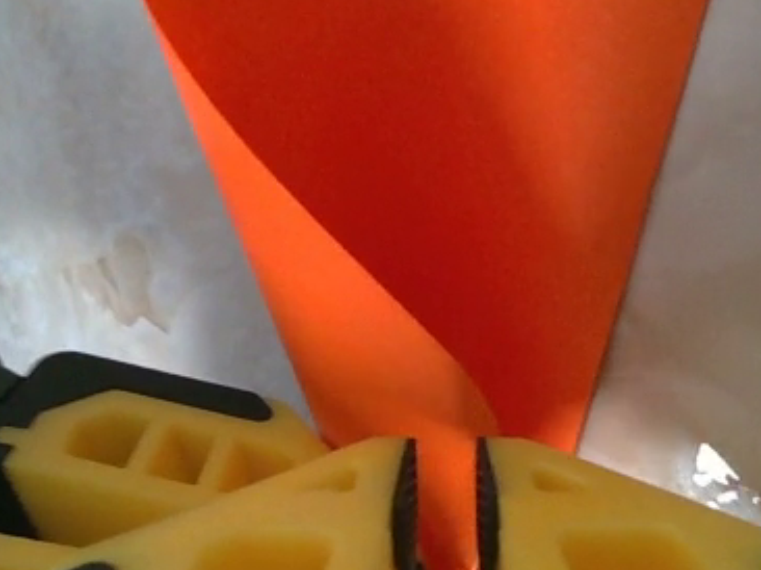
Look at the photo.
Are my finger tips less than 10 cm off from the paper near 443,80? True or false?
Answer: true
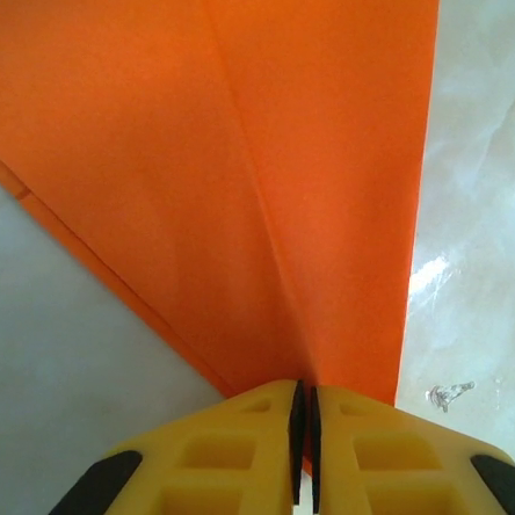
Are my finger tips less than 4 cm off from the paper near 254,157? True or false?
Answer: false
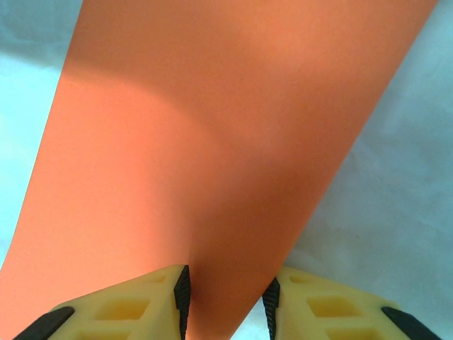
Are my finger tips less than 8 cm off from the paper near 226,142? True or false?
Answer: true
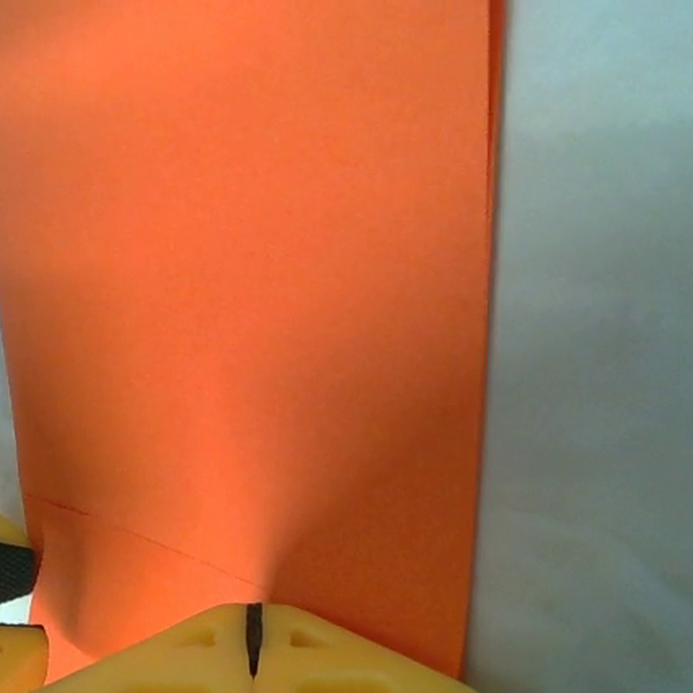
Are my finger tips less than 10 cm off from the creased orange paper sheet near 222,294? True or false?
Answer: true
